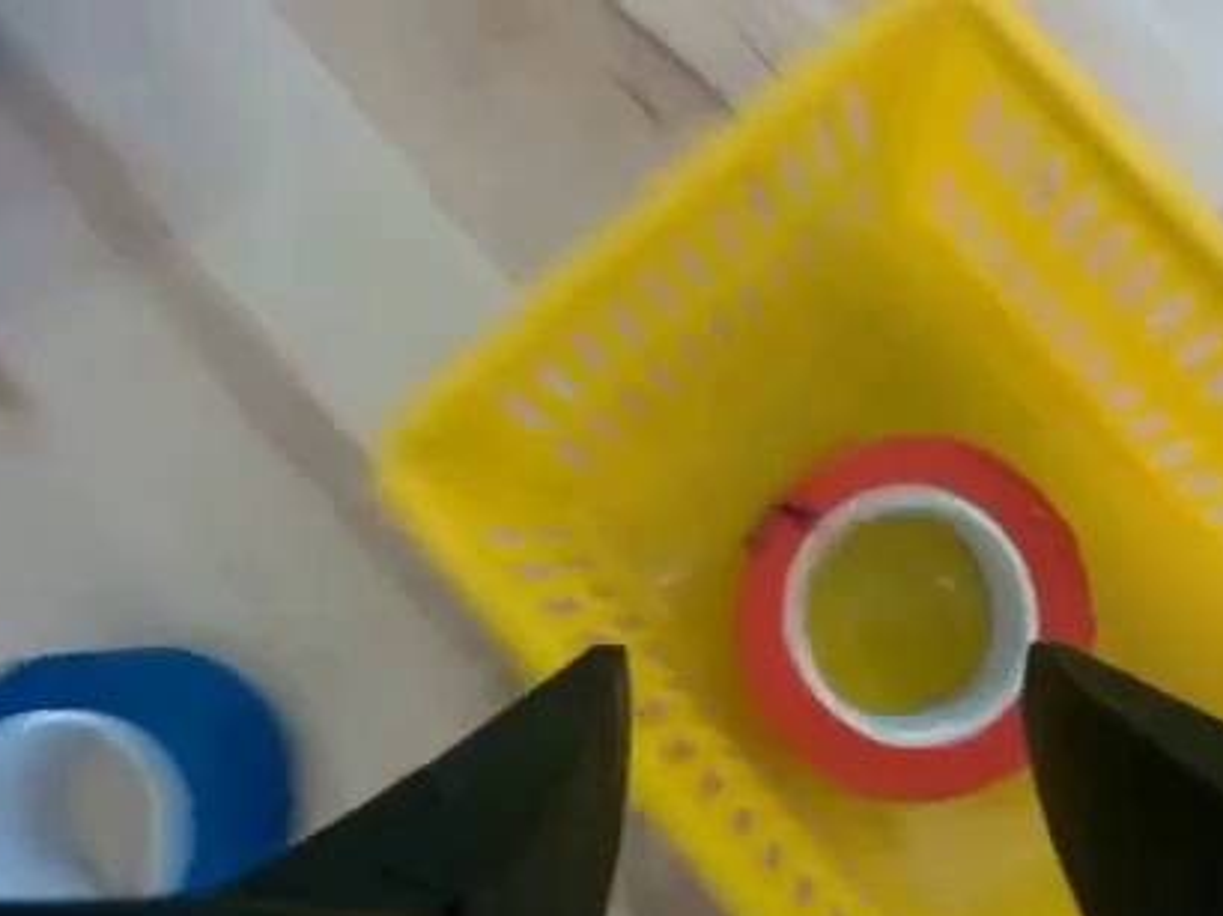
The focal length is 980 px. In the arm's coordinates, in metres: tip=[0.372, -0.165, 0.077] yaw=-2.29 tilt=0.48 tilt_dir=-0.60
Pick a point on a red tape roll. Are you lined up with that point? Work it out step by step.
Red tape roll: at (914, 610)
Going straight down, the gripper lands at: (841, 679)
Gap right in the picture: about 0.014 m
Gap up in the picture: about 0.013 m
Picture right, in the arm's axes = (cos(yaw), sin(yaw)) = (cos(-2.29), sin(-2.29)) = (-0.659, -0.752)
Picture up, in the arm's axes = (-sin(yaw), cos(yaw)) = (0.752, -0.659)
Move = gap right * picture right + gap up * picture up = 0.014 * (-0.659, -0.752) + 0.013 * (0.752, -0.659) = (0.001, -0.019) m
New position = tip + move = (0.372, -0.165) + (0.001, -0.019) = (0.373, -0.184) m
Length of the move = sqrt(0.001^2 + (-0.019)^2) = 0.019 m
Lined up (within 0.02 m)? 0.019 < 0.02, so yes
